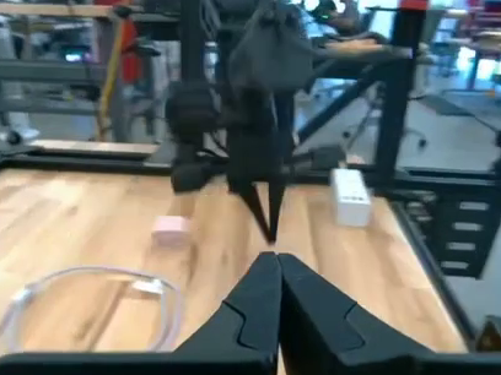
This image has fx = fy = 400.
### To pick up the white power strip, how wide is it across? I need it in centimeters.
5.4 centimeters

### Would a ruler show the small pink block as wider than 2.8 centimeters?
yes

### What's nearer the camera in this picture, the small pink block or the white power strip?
The small pink block is closer to the camera.

